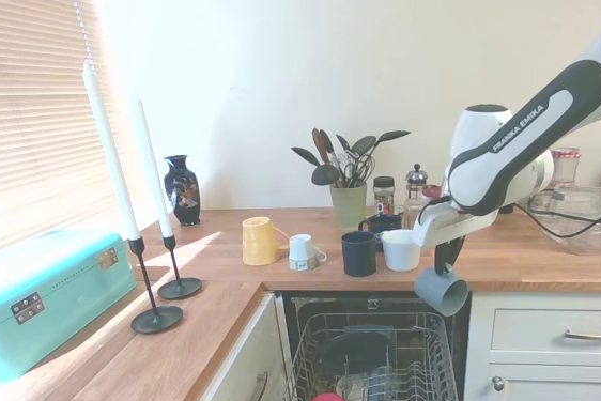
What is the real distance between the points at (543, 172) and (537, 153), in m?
0.120
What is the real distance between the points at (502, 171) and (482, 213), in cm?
7.5
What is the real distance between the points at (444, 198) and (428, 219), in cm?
5.2
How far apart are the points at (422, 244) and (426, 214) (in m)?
0.058
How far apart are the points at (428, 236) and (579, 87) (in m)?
0.351
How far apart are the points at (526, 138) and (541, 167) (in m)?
0.121
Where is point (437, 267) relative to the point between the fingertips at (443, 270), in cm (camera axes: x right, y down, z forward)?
-1.4, -0.5, -0.9
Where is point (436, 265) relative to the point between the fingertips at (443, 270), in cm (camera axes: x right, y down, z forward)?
-1.6, -0.9, -0.9
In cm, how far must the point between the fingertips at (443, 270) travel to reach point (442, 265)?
3.0
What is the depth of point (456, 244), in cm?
86.0
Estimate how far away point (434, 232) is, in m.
0.788
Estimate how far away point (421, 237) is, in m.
0.783
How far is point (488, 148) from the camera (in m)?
0.592
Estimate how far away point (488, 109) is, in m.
0.685
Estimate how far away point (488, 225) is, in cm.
86.9
